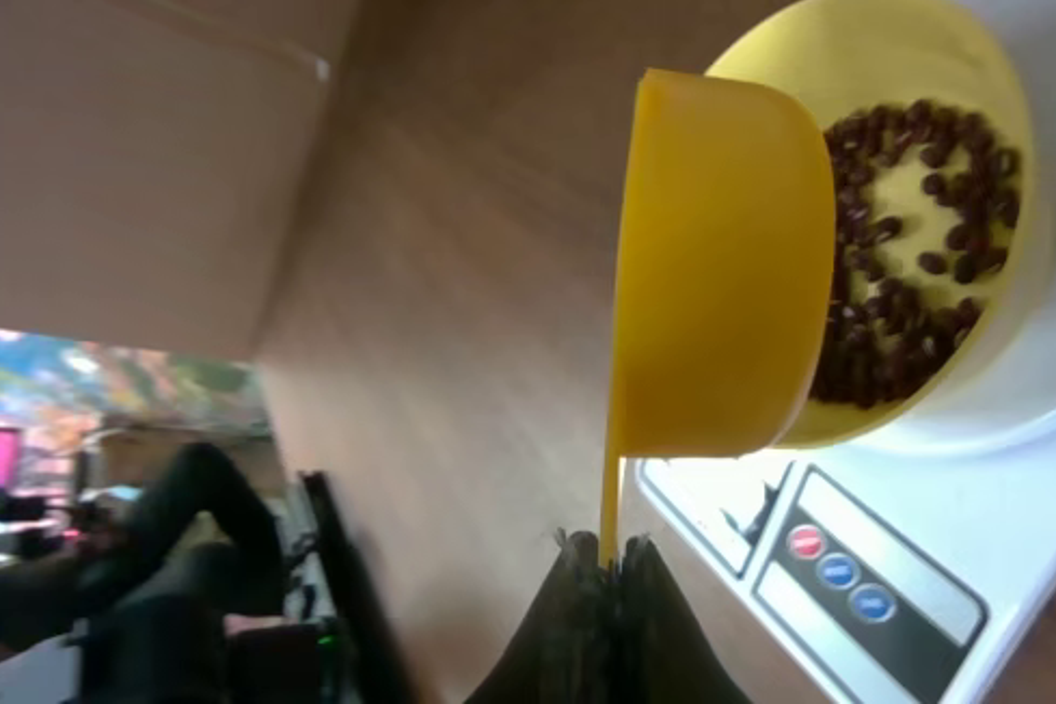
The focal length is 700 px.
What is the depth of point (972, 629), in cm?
18.9
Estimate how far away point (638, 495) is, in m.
0.325
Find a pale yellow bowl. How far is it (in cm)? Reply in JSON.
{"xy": [873, 44], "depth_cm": 18.8}
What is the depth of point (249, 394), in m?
2.536
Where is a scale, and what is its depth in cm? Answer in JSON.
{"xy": [892, 543], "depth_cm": 20.9}
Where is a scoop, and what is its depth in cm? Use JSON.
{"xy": [724, 247], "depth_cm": 10.2}
